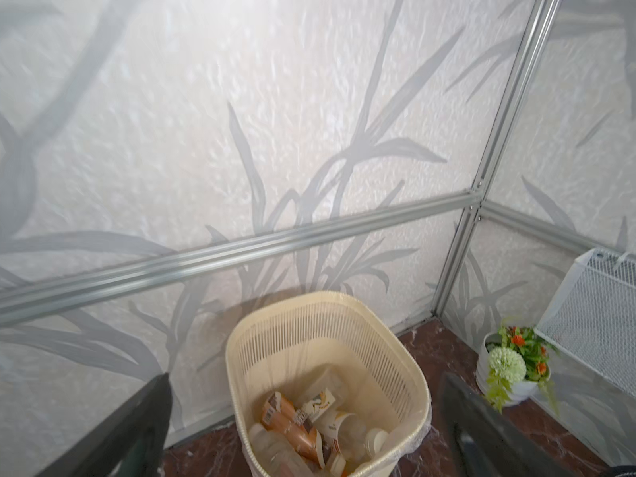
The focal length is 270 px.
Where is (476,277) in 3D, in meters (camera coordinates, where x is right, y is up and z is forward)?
(0.465, -0.106, 0.812)

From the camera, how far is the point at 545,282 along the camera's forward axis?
2.207 feet

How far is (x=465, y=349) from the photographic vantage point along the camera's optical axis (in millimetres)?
787

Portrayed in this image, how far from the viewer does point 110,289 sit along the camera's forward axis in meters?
0.352

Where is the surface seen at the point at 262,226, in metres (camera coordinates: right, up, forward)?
(-0.100, 0.019, 0.469)

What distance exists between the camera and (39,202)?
0.970ft

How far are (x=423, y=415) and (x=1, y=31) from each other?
56.4 centimetres

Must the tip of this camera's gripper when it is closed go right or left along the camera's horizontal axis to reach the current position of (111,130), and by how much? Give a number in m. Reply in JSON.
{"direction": "left", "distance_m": 0.239}

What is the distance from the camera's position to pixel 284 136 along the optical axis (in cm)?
41.8

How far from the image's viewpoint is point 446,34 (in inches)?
19.35

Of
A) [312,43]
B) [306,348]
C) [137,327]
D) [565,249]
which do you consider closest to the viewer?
[312,43]

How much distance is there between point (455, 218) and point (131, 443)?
0.843 metres

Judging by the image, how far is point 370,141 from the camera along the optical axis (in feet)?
1.670

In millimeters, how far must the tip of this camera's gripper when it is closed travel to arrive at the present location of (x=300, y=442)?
460

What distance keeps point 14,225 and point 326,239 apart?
0.433 metres

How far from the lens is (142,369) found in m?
0.464

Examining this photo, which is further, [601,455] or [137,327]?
[601,455]

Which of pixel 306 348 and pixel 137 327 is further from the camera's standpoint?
pixel 306 348

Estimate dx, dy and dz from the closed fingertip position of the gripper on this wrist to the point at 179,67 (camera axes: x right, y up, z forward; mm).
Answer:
(-161, 243, 219)

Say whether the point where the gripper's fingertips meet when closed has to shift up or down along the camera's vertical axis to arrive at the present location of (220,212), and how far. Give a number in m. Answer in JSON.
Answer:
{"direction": "up", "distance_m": 0.089}

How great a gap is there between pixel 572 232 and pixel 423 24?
0.515m

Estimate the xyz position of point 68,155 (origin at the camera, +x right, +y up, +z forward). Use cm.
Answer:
(-28.7, 8.9, 29.3)

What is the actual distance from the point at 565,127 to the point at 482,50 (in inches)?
9.17

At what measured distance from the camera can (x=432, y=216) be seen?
0.722 m

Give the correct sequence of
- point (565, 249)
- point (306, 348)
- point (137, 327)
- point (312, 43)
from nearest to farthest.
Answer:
point (312, 43) → point (137, 327) → point (306, 348) → point (565, 249)

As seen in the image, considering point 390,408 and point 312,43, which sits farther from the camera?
point 390,408

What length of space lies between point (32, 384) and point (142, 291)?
0.638 ft
